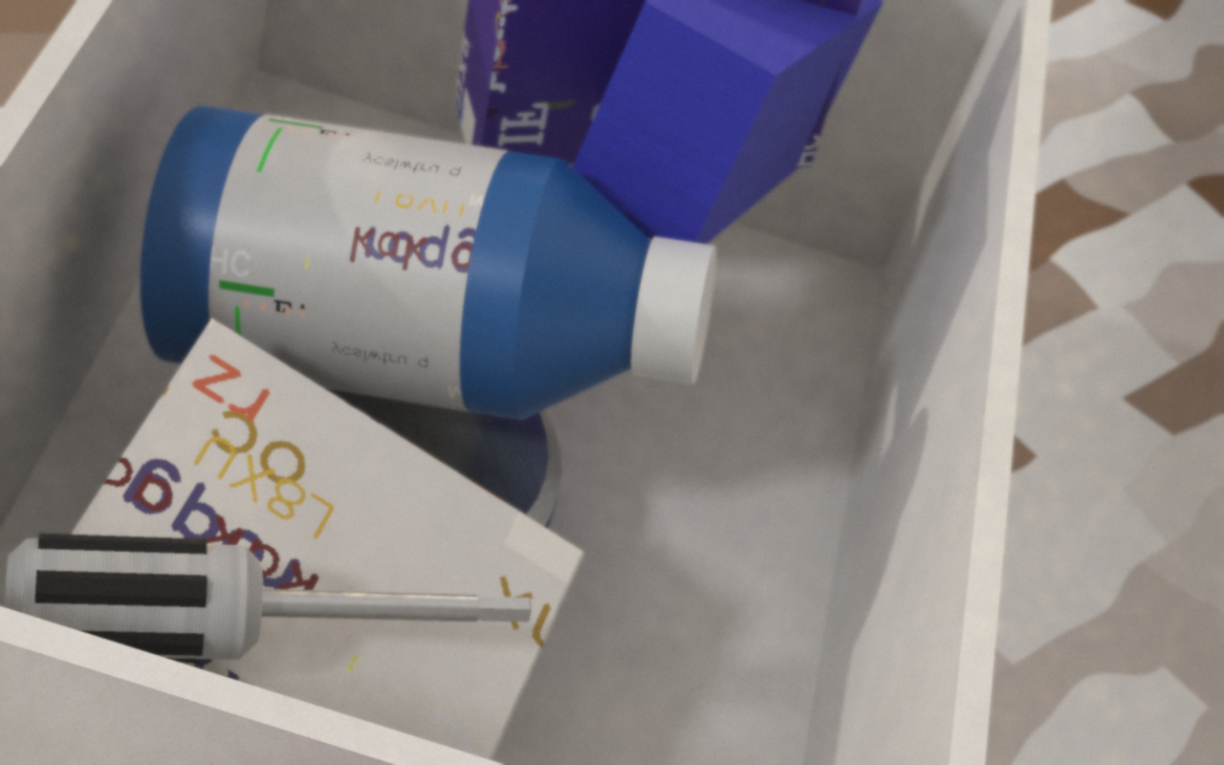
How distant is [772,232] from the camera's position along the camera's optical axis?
24.41 inches

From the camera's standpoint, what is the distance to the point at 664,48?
1.515 feet

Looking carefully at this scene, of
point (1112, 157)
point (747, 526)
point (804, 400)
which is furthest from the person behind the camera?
point (1112, 157)

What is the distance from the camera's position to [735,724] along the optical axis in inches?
19.51

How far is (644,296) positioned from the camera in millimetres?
450

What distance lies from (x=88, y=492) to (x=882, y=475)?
184 mm

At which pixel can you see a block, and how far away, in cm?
(714,108), 46.2 cm

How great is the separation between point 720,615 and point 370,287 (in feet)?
0.425

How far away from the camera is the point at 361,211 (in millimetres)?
444

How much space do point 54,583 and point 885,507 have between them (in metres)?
0.198

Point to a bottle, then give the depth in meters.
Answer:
[411,266], 0.441 meters

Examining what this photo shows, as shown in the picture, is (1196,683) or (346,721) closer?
(346,721)

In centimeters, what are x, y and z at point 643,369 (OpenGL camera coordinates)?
(0.7, 0.3, -45.8)

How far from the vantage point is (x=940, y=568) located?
1.338 feet

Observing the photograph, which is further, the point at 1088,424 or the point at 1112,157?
the point at 1112,157

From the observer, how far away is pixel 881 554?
1.564 ft

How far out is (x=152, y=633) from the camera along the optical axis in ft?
1.237

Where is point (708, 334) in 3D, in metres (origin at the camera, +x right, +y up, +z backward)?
(0.026, 0.013, -0.585)

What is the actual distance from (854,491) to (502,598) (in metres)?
0.166
